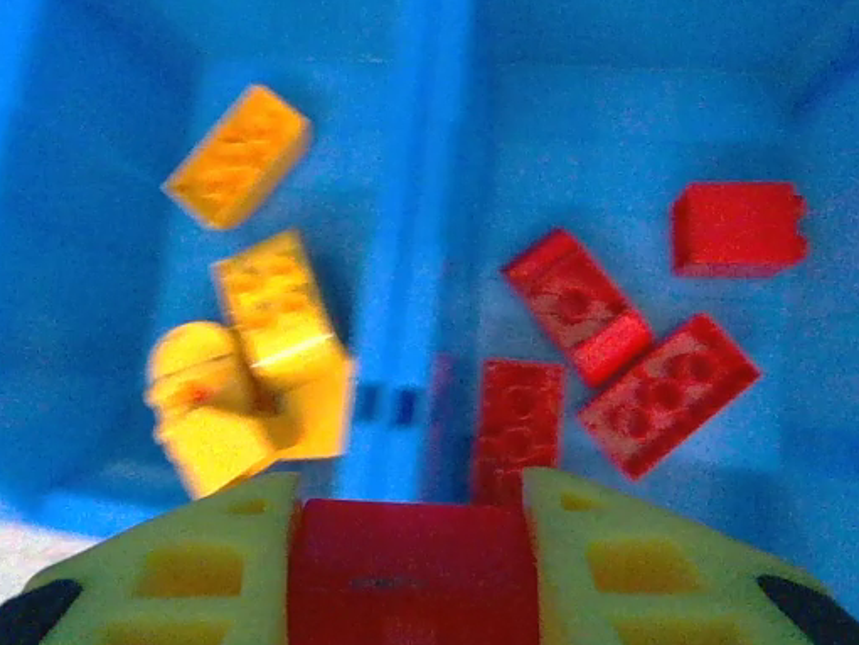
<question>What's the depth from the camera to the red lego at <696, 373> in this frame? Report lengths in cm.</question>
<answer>25.2</answer>
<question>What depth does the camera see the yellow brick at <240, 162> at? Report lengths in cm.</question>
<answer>30.2</answer>
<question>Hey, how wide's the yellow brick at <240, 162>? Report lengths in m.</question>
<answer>0.038</answer>
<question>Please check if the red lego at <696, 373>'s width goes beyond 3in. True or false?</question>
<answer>False.</answer>
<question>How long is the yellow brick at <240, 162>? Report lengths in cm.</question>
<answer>6.7</answer>
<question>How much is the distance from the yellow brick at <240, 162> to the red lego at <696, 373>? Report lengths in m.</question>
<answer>0.213</answer>
